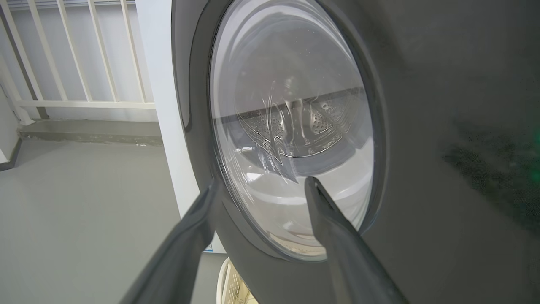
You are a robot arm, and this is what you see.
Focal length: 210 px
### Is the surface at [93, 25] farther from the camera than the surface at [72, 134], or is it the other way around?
The surface at [72, 134].

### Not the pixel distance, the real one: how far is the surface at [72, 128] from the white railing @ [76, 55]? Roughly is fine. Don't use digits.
Forty-seven centimetres.

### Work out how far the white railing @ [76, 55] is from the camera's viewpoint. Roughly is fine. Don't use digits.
One hundred eight centimetres.

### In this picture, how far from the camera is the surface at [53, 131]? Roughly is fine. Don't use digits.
One hundred twenty-three centimetres.

